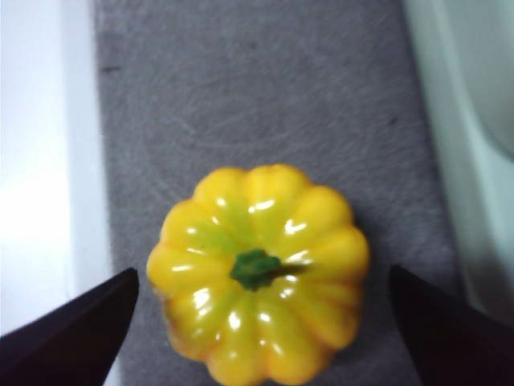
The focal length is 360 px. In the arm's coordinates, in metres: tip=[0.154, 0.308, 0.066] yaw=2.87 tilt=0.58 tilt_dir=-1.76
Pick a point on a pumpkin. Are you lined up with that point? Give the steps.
Pumpkin: at (257, 269)
Spot straight below the gripper: (266, 278)
Offset right in the image ≈ -0.002 m
Offset up in the image ≈ 0.004 m
Image right, in the arm's axes = (cos(yaw), sin(yaw)) = (cos(2.87), sin(2.87)) = (-0.963, 0.268)
Image up, in the arm's axes = (-sin(yaw), cos(yaw)) = (-0.268, -0.963)
Move = offset right * image right + offset up * image up = -0.002 * (-0.963, 0.268) + 0.004 * (-0.268, -0.963) = (0.001, -0.004) m
New position = tip + move = (0.154, 0.308) + (0.001, -0.004) = (0.155, 0.304) m
Distance to move = sqrt(0.001^2 + (-0.004)^2) = 0.004 m
Lined up (within 0.02 m)? 0.004 < 0.02, so yes
